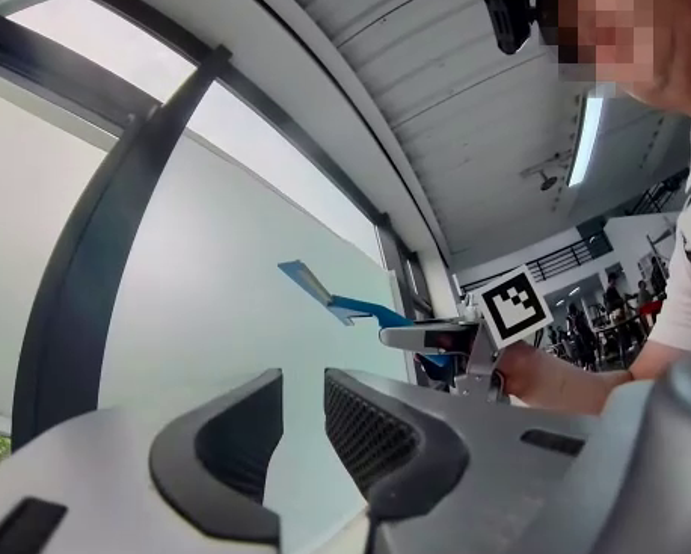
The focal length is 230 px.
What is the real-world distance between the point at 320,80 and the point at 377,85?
54.6 cm

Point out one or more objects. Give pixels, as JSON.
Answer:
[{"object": "squeegee", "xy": [326, 296]}]

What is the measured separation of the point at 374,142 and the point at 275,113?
2.088 feet

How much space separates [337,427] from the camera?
0.095 metres

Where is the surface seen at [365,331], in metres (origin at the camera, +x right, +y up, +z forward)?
(0.104, -0.271, 1.142)

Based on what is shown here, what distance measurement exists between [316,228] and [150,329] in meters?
0.811

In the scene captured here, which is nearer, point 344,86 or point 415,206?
point 344,86

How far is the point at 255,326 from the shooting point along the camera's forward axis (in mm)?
574

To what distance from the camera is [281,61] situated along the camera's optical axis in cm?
78.3

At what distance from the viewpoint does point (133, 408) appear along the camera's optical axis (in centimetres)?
26.5

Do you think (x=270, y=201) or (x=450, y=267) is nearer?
(x=270, y=201)

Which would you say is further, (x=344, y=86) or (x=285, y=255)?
(x=344, y=86)

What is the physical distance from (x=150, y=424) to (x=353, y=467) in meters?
0.441

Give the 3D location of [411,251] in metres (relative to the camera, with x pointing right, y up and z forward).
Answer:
(0.784, 0.298, 2.721)

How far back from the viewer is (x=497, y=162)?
1.946 meters

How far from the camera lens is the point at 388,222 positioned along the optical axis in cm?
199.5

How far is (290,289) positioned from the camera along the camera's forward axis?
74.8 centimetres

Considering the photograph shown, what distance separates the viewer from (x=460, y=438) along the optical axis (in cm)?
5.3
